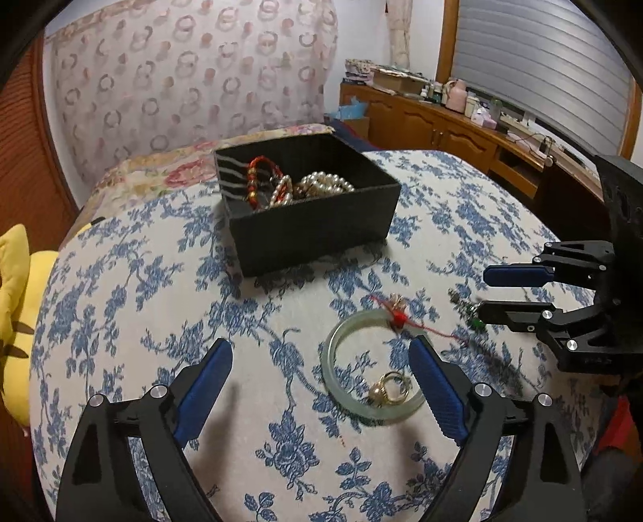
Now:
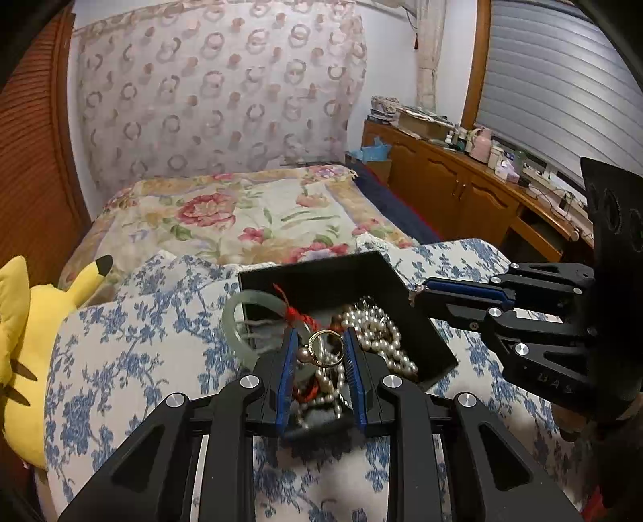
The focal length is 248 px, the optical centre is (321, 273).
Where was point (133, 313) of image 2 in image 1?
[126, 218]
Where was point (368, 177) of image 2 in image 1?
[346, 132]
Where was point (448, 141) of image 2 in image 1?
[424, 95]
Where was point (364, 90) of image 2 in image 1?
[337, 55]
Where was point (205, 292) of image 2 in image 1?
[189, 191]
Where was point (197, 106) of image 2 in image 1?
[173, 86]
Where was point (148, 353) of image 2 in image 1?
[136, 238]
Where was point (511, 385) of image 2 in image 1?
[483, 247]
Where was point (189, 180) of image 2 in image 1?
[173, 152]
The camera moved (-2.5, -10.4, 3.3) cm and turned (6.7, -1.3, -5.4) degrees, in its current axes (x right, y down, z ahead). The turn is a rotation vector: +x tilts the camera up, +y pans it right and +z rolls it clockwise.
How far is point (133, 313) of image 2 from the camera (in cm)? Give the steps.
Same point in image 1: (126, 218)
Lens distortion: too large to triangulate
Depth ≈ 20.5 cm
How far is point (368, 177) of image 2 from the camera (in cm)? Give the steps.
Same point in image 1: (346, 132)
Lens distortion: too large to triangulate
Depth ≈ 125.9 cm
